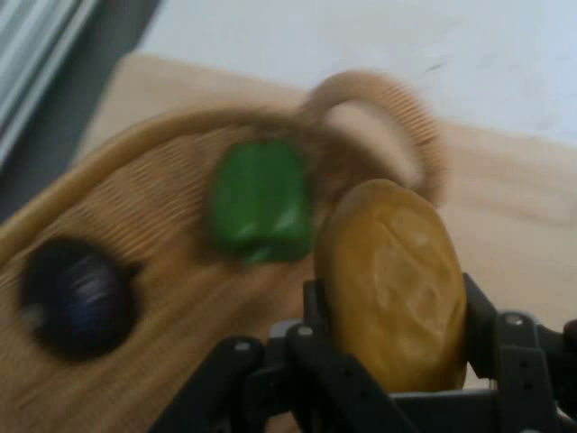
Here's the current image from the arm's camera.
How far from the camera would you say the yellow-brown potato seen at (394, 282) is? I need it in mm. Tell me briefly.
The yellow-brown potato seen at (394, 282) lies at roughly 155 mm from the camera.
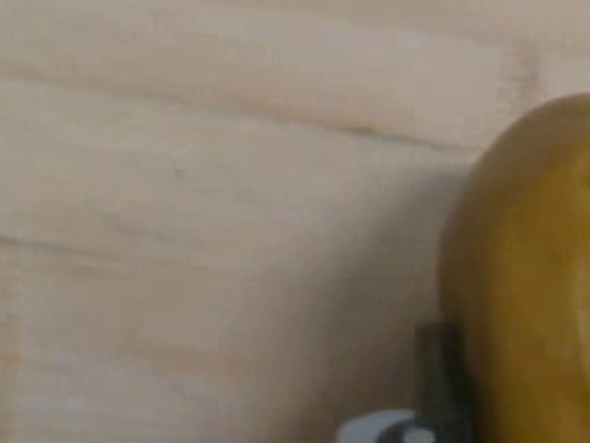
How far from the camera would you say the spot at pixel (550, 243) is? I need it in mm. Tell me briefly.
The spot at pixel (550, 243) lies at roughly 163 mm from the camera.
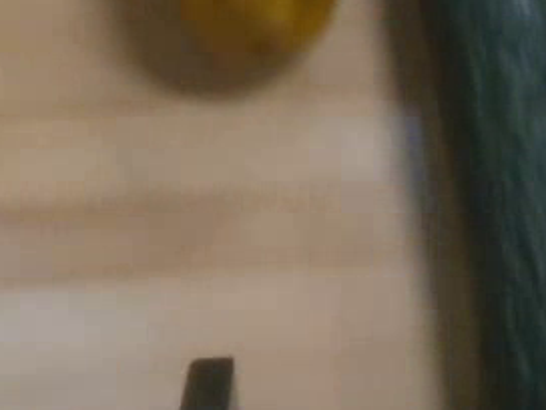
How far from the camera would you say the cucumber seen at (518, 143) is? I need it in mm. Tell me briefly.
The cucumber seen at (518, 143) lies at roughly 332 mm from the camera.
